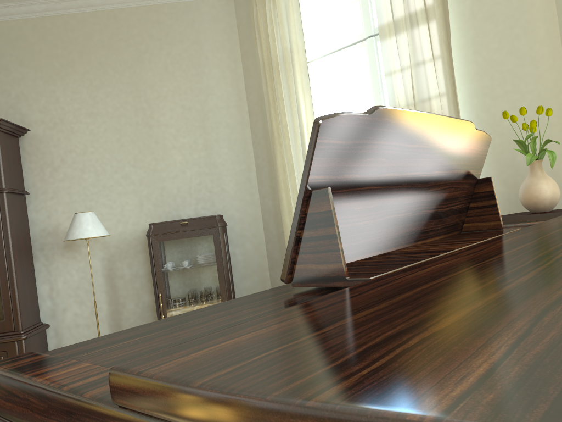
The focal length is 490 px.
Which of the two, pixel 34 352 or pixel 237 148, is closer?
pixel 34 352

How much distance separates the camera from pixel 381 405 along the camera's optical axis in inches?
8.2

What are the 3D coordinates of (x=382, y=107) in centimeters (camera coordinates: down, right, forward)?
(-17, 17, 81)

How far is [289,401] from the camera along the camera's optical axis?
226 mm

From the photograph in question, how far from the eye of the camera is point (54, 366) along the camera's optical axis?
46cm

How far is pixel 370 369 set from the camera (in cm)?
25

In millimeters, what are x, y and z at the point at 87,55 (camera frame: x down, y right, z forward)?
(-1489, -1858, 4674)

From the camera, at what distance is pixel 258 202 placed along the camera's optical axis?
4.72m

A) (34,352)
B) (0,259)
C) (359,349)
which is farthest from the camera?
(0,259)

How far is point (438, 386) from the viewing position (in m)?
0.22

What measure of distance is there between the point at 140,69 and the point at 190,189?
1.25 m

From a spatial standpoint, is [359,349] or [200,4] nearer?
[359,349]

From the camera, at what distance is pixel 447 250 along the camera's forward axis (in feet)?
2.98

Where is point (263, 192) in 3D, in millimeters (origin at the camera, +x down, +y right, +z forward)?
(-182, -171, 4677)

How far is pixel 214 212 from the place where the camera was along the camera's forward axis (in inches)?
185

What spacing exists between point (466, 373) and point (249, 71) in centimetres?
469

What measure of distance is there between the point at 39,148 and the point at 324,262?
182 inches

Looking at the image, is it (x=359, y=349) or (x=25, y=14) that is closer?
(x=359, y=349)

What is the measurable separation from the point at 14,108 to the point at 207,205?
6.72ft

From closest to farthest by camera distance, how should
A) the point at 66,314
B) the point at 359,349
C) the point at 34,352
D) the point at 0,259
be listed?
the point at 359,349
the point at 34,352
the point at 0,259
the point at 66,314

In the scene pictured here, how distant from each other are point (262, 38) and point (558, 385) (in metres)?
4.38

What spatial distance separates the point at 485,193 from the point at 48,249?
436 centimetres

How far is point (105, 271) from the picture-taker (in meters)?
4.63
